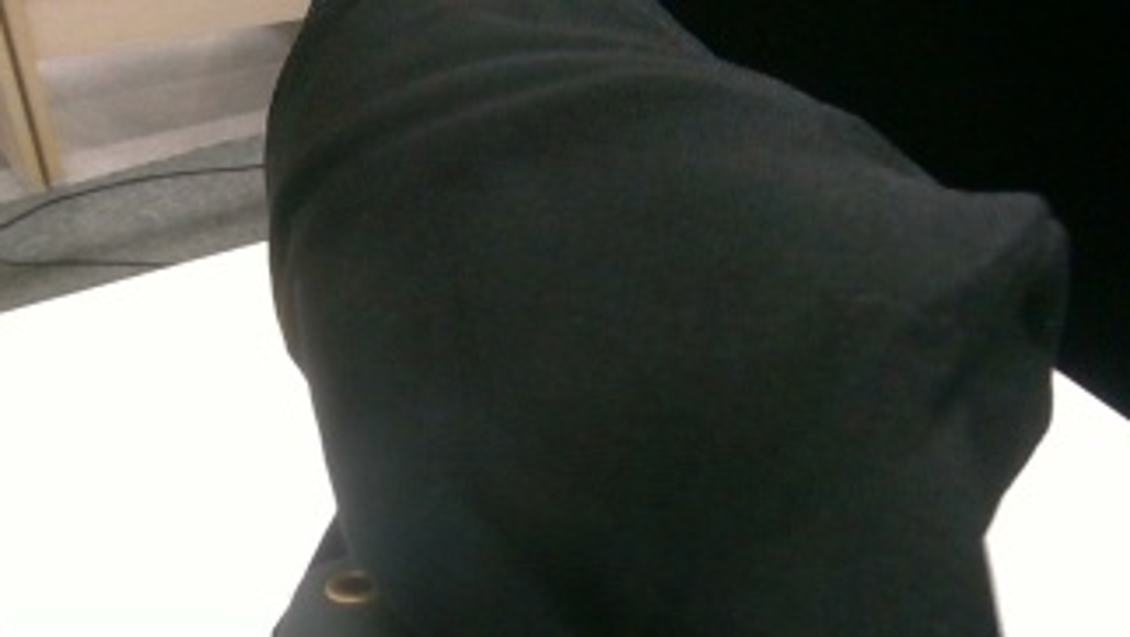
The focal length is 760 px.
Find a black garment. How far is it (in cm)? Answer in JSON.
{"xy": [673, 341], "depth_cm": 6.3}
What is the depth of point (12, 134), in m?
1.35
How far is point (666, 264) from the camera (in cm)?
6.5
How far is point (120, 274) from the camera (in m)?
1.34
